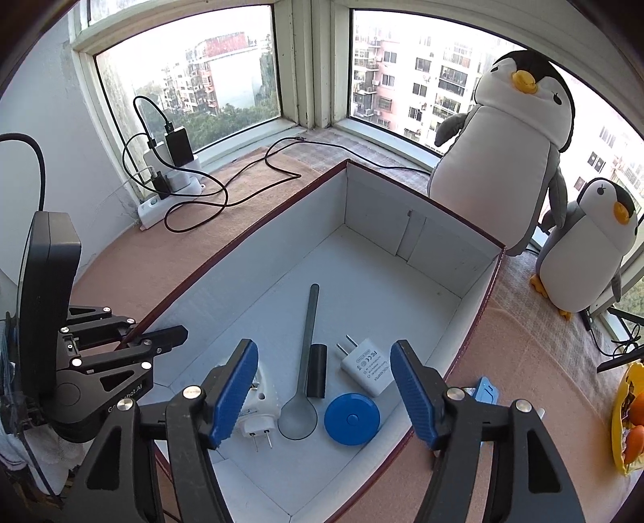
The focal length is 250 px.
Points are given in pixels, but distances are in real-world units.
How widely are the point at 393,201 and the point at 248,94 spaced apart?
425 mm

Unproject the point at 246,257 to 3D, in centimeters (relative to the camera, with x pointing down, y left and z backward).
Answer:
(-1.9, 6.8, -21.3)

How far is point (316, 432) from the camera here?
0.648ft

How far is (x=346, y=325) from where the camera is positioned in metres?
0.256

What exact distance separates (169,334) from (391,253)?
0.263 m

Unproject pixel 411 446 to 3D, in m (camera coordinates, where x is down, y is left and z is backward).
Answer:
(0.159, -0.083, -0.186)

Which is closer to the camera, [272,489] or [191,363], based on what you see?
[272,489]

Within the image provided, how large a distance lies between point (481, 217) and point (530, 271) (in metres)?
0.140

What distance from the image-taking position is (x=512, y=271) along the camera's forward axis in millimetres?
295

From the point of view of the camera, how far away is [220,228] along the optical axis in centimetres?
33.6

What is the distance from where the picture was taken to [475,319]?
0.496 ft

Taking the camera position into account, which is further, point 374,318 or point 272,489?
point 374,318

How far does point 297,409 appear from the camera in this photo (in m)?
0.210

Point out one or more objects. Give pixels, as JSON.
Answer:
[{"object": "yellow dish", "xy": [622, 423]}]

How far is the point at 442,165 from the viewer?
0.965ft

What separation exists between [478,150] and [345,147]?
294mm

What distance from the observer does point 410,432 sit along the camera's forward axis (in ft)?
0.373

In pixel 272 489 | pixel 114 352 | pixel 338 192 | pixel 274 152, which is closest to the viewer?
pixel 114 352
